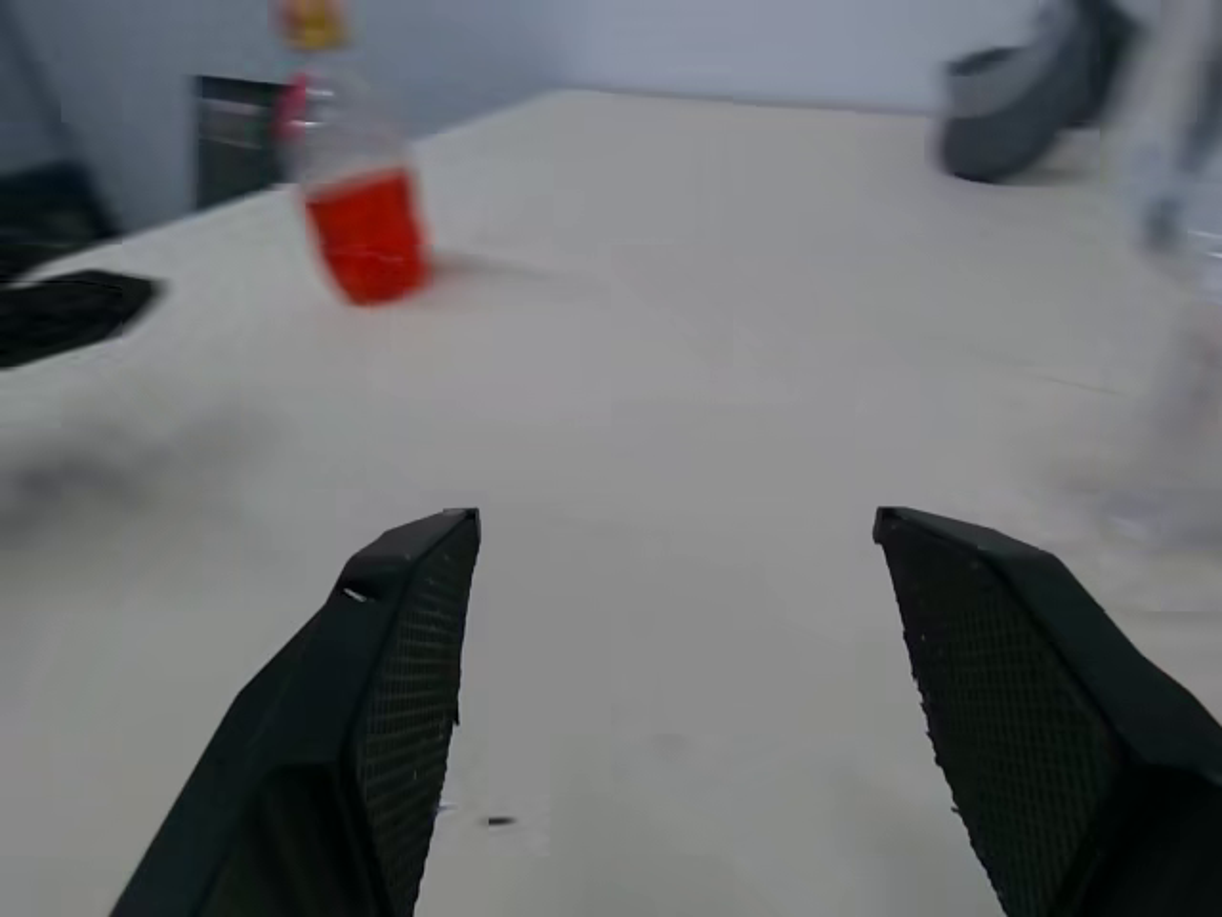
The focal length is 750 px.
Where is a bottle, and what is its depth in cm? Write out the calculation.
Location: (346, 148)
Opposite edges: (328, 71), (378, 303)
Size in the image = √((378 - 328)² + (303 - 71)²) = 237 px
True size ≈ 12.6 cm
Distance = focal length · true size / size in the image = 750 · 12.6 / 237 = 39.9 cm
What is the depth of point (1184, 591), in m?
0.218
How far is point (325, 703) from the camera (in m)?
0.061
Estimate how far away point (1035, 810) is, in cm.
6.7
